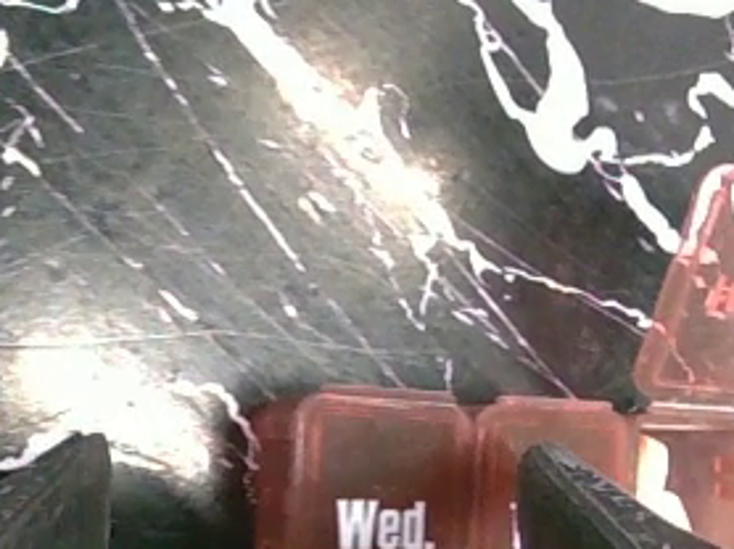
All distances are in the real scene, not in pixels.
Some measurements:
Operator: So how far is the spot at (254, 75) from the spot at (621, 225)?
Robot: 7.5 cm
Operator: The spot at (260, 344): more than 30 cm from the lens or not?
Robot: No
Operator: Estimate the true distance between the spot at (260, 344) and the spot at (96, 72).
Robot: 4.9 cm
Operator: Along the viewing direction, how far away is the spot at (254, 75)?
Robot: 16.8 cm
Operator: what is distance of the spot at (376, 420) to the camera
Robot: 14.4 cm
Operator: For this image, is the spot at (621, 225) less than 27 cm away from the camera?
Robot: Yes
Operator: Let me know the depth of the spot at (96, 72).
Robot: 15.7 cm
